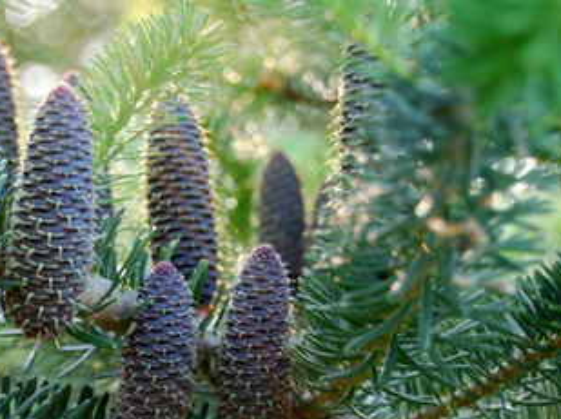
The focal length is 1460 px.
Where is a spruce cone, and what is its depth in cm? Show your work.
Position in the image: (51, 220)
Opposite edges: (35, 336), (66, 86)
Apparent span = √((66 - 35)² + (336 - 86)²) = 252 px
True span ≈ 8.2 cm
Depth = focal length · true span / apparent span = 1460 · 8.2 / 252 = 47.5 cm
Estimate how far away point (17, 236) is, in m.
0.471
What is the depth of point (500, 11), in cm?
31.6
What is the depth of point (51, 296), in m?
0.476
